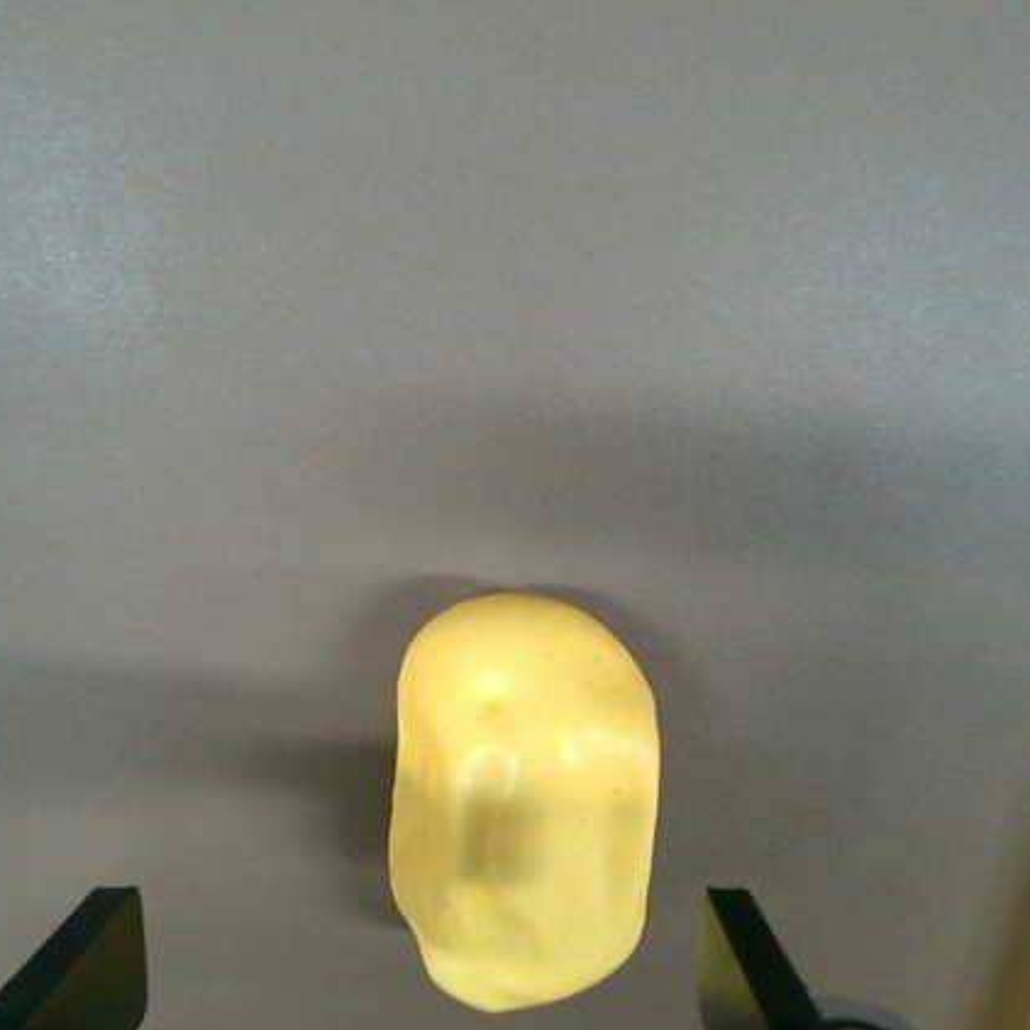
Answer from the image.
the lumpy yellow potato at pixel column 528, row 760 measured length: 8 centimeters.
grip width for the lumpy yellow potato at pixel column 528, row 760: 5 centimeters.
